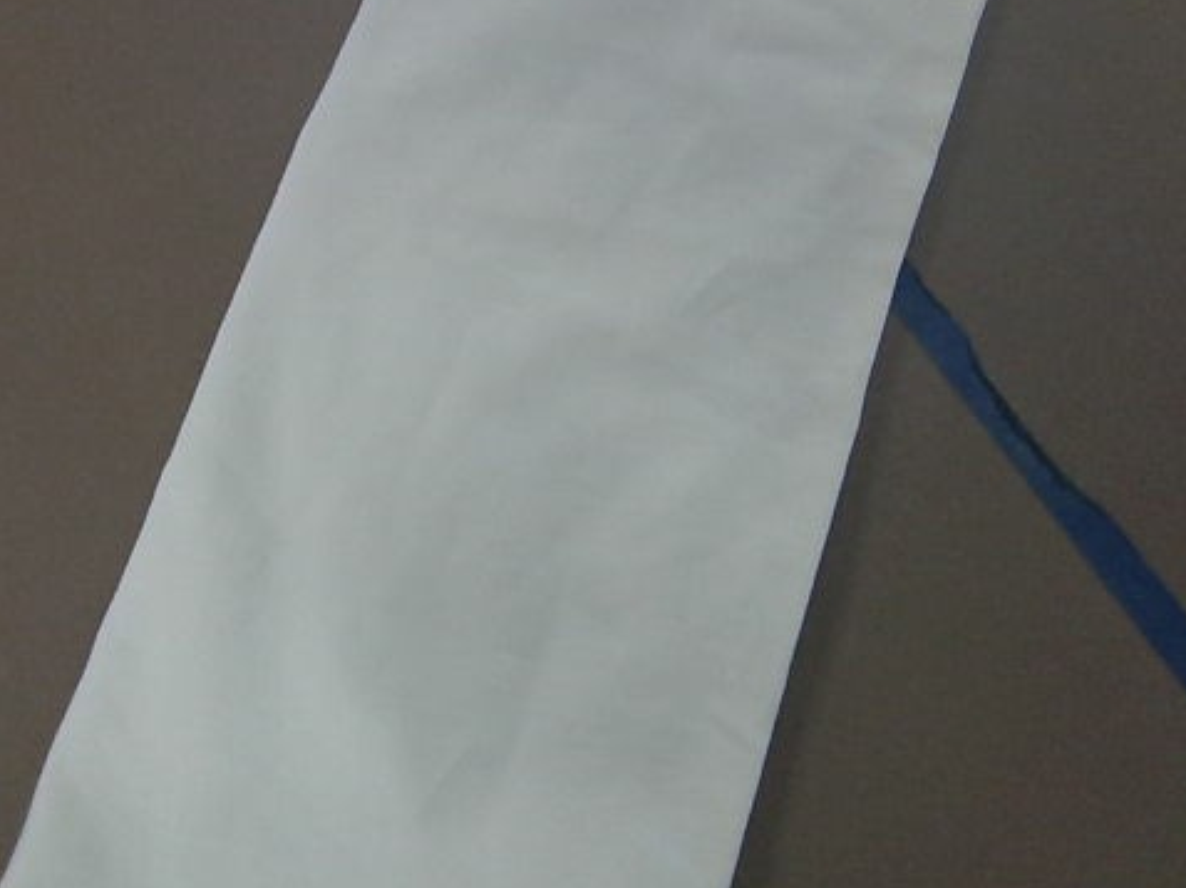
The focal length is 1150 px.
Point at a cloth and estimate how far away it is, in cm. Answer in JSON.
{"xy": [418, 720], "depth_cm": 20.9}
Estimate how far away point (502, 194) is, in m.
0.249
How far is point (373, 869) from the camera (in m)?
0.200
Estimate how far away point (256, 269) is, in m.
0.243
